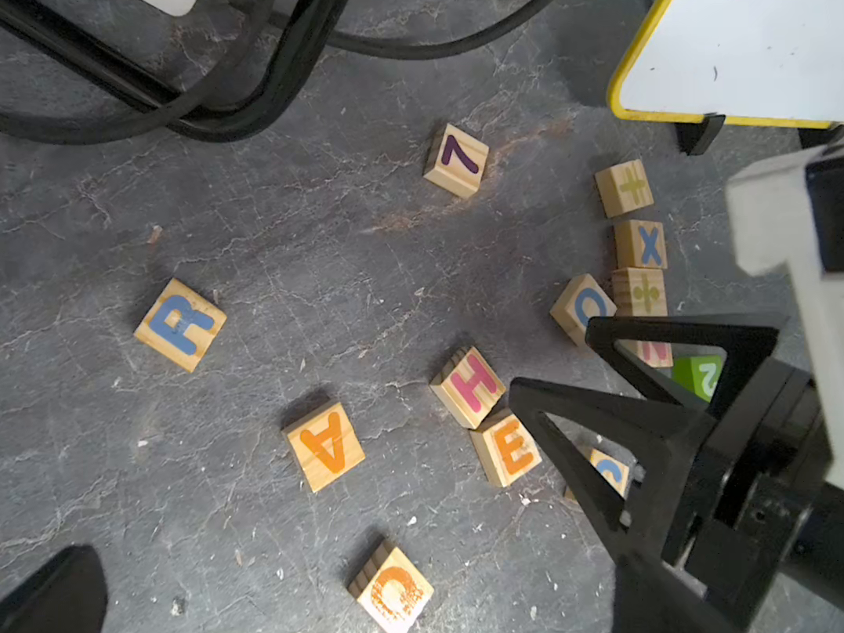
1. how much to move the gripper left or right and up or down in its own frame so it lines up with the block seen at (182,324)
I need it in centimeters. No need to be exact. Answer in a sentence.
The in-plane displacement from the gripper axis to the block seen at (182,324) amounts to 8 cm left and 3 cm down.
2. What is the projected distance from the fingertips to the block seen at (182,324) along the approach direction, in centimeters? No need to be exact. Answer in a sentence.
The forward offset of the block seen at (182,324) from the gripper's fingertips along the tool axis is 14 cm.
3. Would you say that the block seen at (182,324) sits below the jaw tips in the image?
No.
